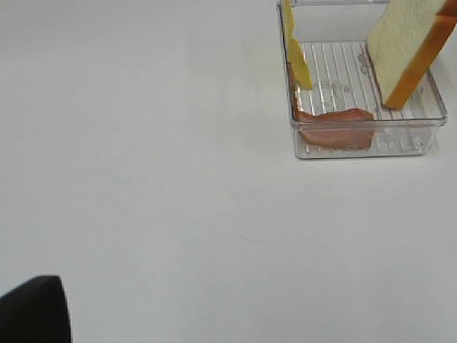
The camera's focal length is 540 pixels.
### Is the gripper's left side, from the camera's view, the side facing the bacon strip at (336, 133)?
no

### Suppose the upright bread slice at (417, 25) gets nudged to the right in the picture; would it end up more centred?
no

### Which has less clearance from the photo's top edge, the bacon strip at (336, 133) or the upright bread slice at (417, 25)?
the upright bread slice

### Sweeping across the image from its right edge, which of the upright bread slice at (417, 25) or the bacon strip at (336, 133) would the gripper draw level with first?
the upright bread slice

### Which of the yellow cheese slice at (295, 47) or the bacon strip at (336, 133) survives longer if the picture is cropped downward from its top?
the bacon strip

